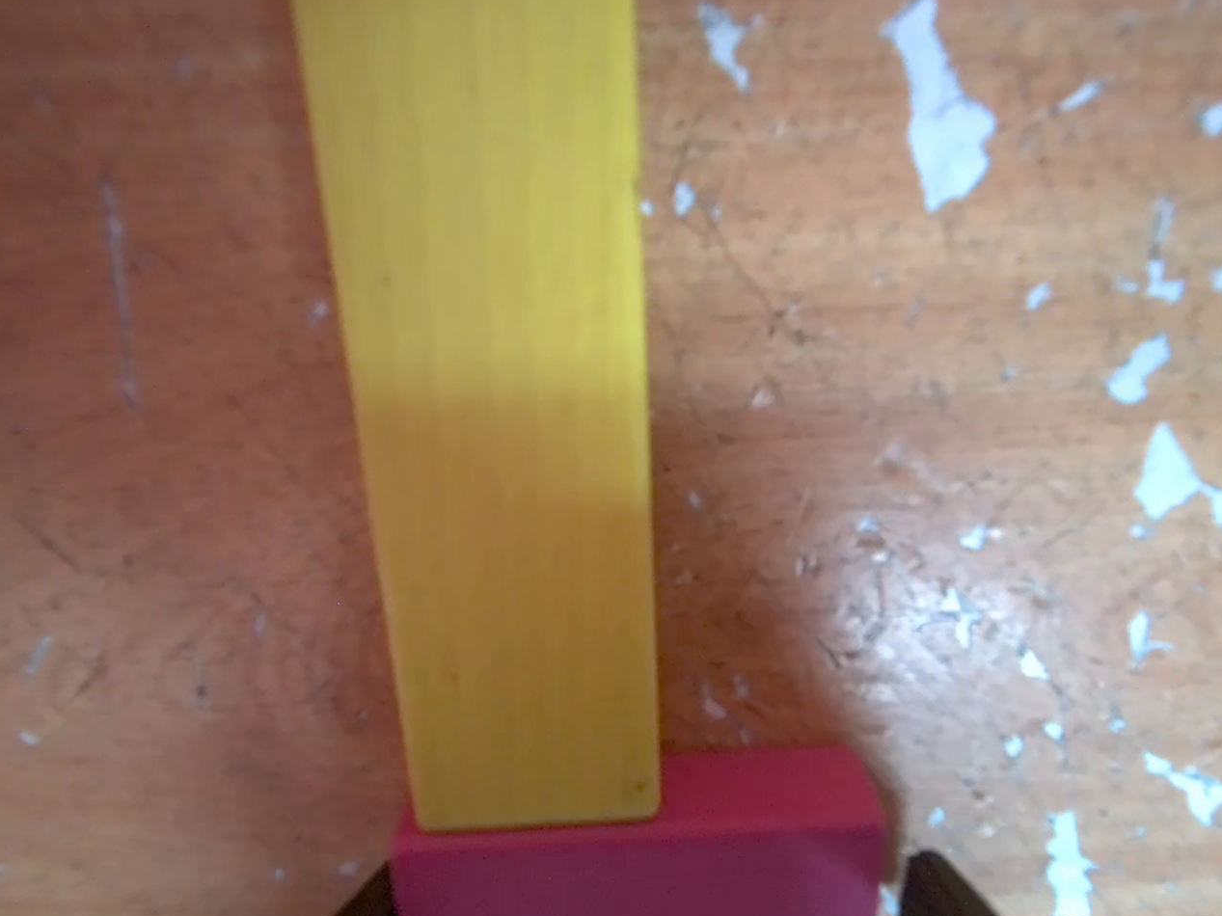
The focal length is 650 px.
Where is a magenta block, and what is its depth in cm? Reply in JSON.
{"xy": [636, 889], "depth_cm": 8.0}
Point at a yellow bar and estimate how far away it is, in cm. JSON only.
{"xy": [501, 387], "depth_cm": 6.4}
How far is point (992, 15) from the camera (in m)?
0.069
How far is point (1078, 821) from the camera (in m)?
0.098
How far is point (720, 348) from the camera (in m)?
0.076
